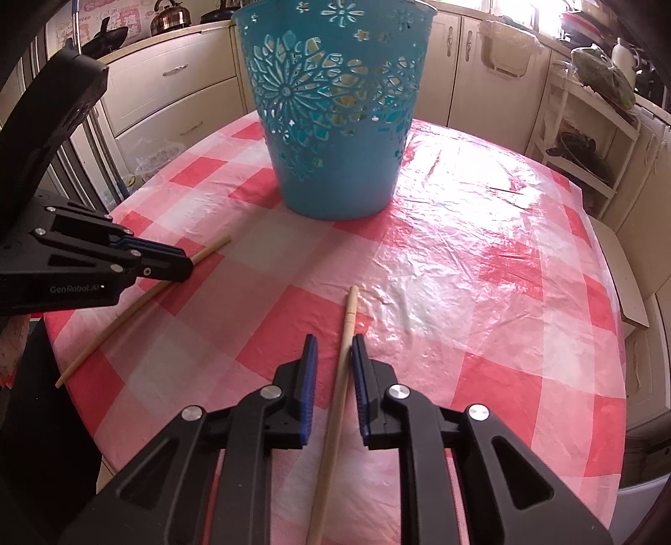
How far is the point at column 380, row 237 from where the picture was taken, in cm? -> 18 centimetres
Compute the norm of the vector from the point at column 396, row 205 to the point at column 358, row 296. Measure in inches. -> 4 inches
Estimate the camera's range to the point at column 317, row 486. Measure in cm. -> 9 centimetres
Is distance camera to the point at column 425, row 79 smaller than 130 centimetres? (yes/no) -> yes
